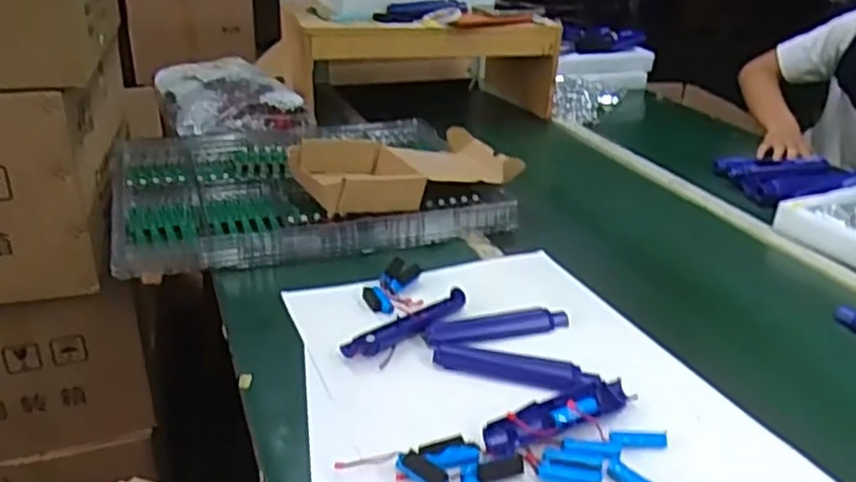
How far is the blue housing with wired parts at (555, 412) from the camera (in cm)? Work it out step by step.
Edges: (484, 442), (623, 389)
Real span: about 14.0 cm
Span in pixels = sqrt((623 - 484)^2 + (442 - 389)^2) = 149 px
Focal length: about 720 px
Depth = focal length * real span / span in pixels = 720 * 14.0 / 149 = 67.7 cm
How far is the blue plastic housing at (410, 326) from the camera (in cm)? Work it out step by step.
Edges: (344, 356), (465, 296)
Real span: about 15.4 cm
Span in pixels = sqrt((465 - 344)^2 + (356 - 296)^2) = 135 px
Depth = focal length * real span / span in pixels = 720 * 15.4 / 135 = 82.1 cm
